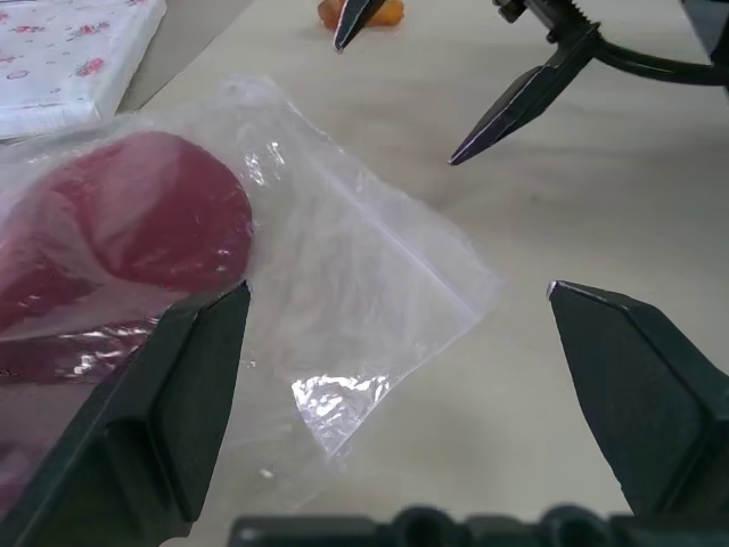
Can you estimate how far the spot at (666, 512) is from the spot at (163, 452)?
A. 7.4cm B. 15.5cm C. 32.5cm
A.
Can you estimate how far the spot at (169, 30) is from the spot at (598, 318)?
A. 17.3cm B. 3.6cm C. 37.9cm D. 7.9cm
C.
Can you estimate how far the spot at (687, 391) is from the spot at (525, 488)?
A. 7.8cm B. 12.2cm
A.
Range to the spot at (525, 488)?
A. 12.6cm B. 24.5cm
A.
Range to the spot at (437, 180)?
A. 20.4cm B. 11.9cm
A.
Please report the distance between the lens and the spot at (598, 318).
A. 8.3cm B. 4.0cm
A.
